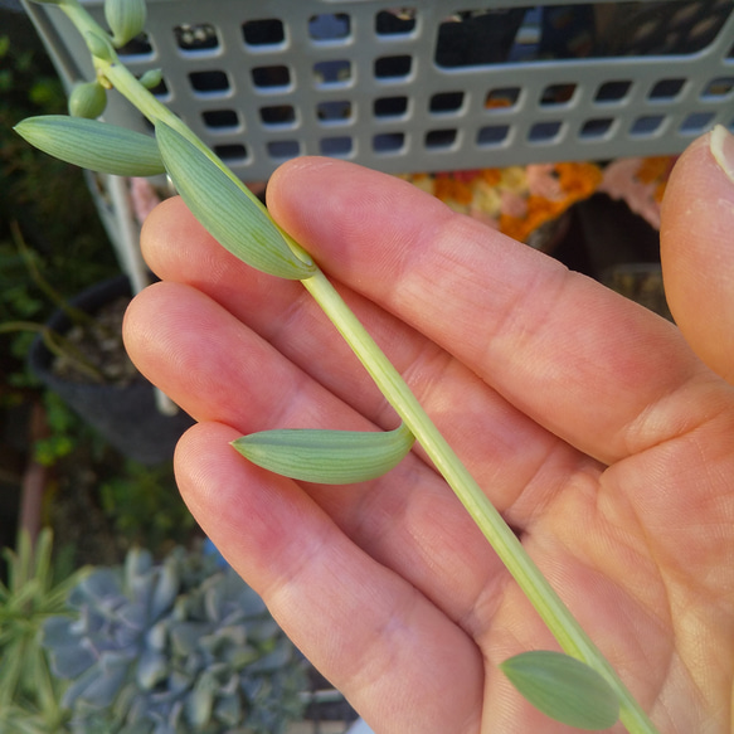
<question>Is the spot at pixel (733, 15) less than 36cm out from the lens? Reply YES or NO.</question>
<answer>YES</answer>
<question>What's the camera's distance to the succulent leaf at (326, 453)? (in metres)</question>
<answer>About 0.170m.</answer>
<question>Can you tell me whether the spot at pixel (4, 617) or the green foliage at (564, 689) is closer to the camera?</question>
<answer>The closer one is the green foliage at (564, 689).</answer>
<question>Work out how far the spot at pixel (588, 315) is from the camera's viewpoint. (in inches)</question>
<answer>I'd estimate 7.7in.</answer>
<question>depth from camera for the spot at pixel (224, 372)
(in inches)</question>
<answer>Roughly 7.6in.</answer>
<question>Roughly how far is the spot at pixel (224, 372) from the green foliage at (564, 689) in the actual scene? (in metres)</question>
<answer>approx 0.086m</answer>
